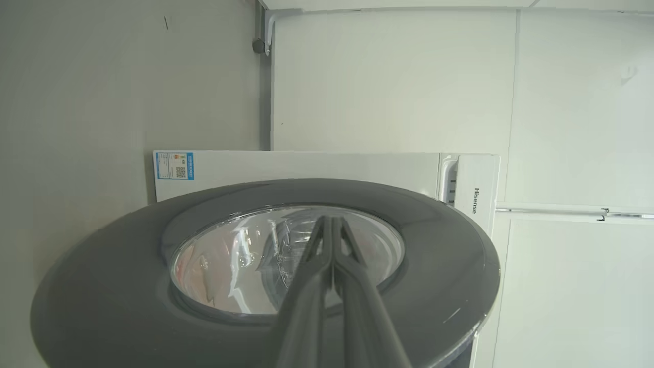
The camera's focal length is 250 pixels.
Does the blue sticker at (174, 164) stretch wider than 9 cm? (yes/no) No
